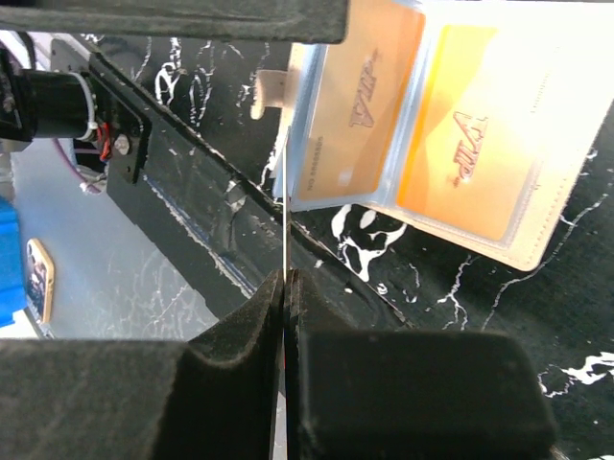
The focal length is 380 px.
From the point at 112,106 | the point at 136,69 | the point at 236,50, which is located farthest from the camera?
the point at 112,106

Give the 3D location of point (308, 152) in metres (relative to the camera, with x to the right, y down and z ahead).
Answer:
(0.000, -0.035, 0.162)

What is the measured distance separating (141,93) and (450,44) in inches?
10.80

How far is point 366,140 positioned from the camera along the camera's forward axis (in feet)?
0.59

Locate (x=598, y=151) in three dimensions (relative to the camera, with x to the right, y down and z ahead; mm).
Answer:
(114, -32, 147)

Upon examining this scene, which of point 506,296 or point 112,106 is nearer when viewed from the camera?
point 506,296

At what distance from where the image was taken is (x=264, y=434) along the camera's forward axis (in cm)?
6.8

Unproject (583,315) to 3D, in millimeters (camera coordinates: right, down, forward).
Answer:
(119, 35, 160)

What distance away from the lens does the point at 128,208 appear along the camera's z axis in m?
0.39

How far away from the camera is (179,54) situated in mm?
291

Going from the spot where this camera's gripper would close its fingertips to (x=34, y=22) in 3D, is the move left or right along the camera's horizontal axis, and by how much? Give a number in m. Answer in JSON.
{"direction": "left", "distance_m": 0.045}

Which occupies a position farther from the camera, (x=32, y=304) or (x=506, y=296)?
(x=32, y=304)

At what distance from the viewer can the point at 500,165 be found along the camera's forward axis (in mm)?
162

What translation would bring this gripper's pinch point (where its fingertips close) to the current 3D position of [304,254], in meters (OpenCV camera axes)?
(0.006, -0.003, 0.106)

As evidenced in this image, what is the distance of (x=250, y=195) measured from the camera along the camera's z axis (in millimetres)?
277

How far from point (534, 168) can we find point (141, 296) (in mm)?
391

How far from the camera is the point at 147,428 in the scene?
0.03 metres

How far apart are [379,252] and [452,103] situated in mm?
88

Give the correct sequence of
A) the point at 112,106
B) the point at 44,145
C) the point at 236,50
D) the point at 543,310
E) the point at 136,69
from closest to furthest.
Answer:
1. the point at 543,310
2. the point at 236,50
3. the point at 136,69
4. the point at 112,106
5. the point at 44,145

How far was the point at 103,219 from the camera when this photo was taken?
436mm

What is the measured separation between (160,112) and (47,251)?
0.40 m

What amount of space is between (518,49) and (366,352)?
0.553 feet

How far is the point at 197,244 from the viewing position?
324mm

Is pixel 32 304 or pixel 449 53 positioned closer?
pixel 449 53

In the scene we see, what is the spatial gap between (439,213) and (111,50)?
34.1 centimetres

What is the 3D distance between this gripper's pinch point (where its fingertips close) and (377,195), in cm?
8.0

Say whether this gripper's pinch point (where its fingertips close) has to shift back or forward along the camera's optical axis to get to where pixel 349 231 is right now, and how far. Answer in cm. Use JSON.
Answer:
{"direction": "forward", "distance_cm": 7.7}
